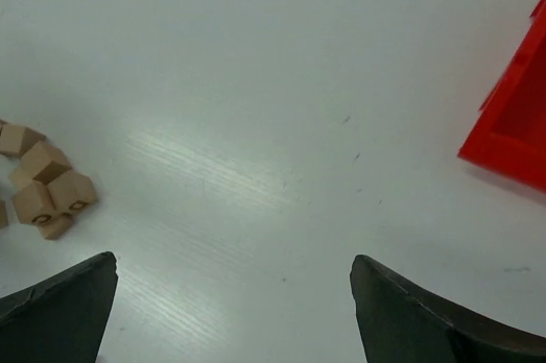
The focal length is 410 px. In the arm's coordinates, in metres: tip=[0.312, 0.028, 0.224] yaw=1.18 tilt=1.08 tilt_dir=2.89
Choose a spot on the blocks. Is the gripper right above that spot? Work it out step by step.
Blocks: at (15, 177)
Spot straight below the gripper: (307, 278)
Gap right in the image ≈ -0.304 m
Gap up in the image ≈ 0.104 m
Image right, in the arm's axes = (cos(yaw), sin(yaw)) = (cos(1.18), sin(1.18)) = (0.381, 0.925)
Image up, in the arm's axes = (-sin(yaw), cos(yaw)) = (-0.925, 0.381)
Move = gap right * image right + gap up * image up = -0.304 * (0.381, 0.925) + 0.104 * (-0.925, 0.381) = (-0.212, -0.242) m
Goal = tip + move = (0.312, 0.028) + (-0.212, -0.242) = (0.100, -0.214) m
Distance to move = sqrt((-0.212)^2 + (-0.242)^2) = 0.322 m
Lined up (within 0.02 m)? 0.322 >= 0.02, so no
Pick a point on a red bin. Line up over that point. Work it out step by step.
Red bin: at (531, 110)
Spot straight below the gripper: (307, 278)
Gap right in the image ≈ 0.182 m
Gap up in the image ≈ 0.131 m
Image right, in the arm's axes = (cos(yaw), sin(yaw)) = (cos(1.18), sin(1.18)) = (0.381, 0.925)
Image up, in the arm's axes = (-sin(yaw), cos(yaw)) = (-0.925, 0.381)
Move = gap right * image right + gap up * image up = 0.182 * (0.381, 0.925) + 0.131 * (-0.925, 0.381) = (-0.052, 0.218) m
Goal = tip + move = (0.312, 0.028) + (-0.052, 0.218) = (0.260, 0.246) m
Distance to move = sqrt((-0.052)^2 + 0.218^2) = 0.224 m
Lined up before the move (within 0.02 m)? 0.224 >= 0.02, so no
